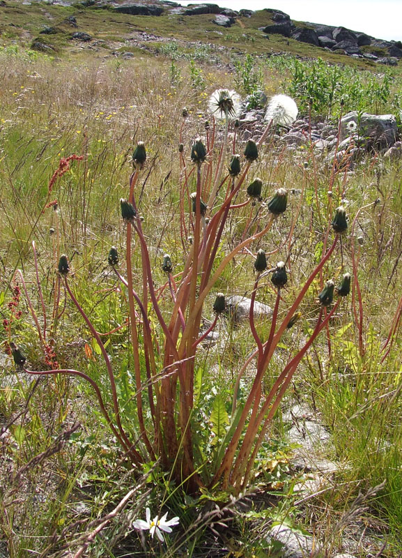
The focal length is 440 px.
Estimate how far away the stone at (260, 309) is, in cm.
241.0
